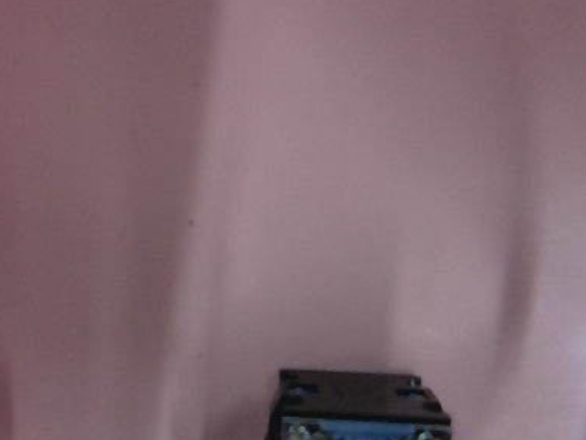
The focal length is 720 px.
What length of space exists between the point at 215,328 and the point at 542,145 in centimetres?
8.2

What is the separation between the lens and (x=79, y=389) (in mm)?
159

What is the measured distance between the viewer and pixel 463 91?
157mm

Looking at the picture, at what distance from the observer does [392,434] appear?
0.136 m

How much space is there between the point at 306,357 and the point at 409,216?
3.9 centimetres

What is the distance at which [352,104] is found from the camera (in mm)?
156

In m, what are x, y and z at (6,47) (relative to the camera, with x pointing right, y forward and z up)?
(-0.061, 0.149, 0.037)

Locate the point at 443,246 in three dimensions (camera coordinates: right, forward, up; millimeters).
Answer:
(33, 161, -6)

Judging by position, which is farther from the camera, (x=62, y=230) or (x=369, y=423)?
(x=62, y=230)

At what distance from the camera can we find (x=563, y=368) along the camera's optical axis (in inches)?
6.53

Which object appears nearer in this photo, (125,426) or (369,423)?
(369,423)

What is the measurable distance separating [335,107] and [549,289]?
6.3cm

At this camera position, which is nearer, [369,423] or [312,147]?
[369,423]

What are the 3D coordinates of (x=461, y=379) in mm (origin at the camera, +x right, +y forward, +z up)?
(38, 165, -36)

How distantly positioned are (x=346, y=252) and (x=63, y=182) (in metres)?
0.064

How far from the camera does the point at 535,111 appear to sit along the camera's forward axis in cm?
15.9

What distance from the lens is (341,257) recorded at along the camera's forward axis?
160 millimetres

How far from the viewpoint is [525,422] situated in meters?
0.167

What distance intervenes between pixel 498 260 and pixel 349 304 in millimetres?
34

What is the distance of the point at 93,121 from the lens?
15.2 centimetres

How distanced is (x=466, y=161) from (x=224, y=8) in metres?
0.061
